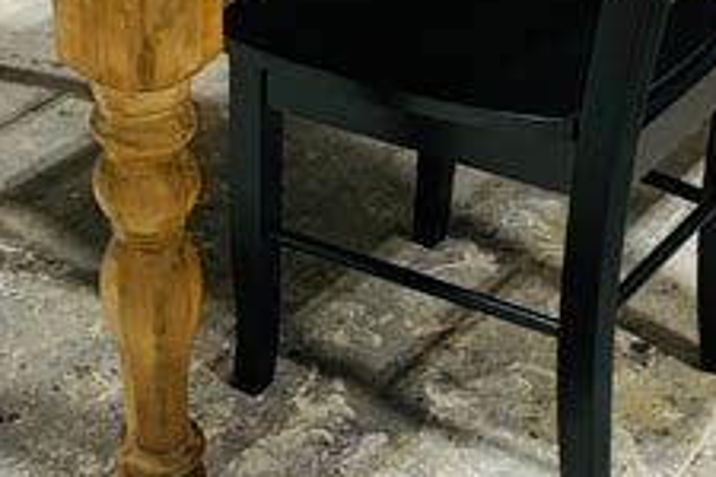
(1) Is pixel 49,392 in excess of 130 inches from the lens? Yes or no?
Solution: no
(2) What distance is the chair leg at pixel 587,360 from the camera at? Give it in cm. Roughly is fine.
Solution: 215 centimeters
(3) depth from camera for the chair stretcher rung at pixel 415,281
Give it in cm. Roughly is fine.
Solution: 218 centimeters
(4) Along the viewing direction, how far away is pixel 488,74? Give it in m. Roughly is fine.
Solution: 2.12 meters
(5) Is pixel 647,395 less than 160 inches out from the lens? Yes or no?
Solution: yes
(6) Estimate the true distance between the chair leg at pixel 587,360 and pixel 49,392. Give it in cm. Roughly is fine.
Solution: 64 centimeters
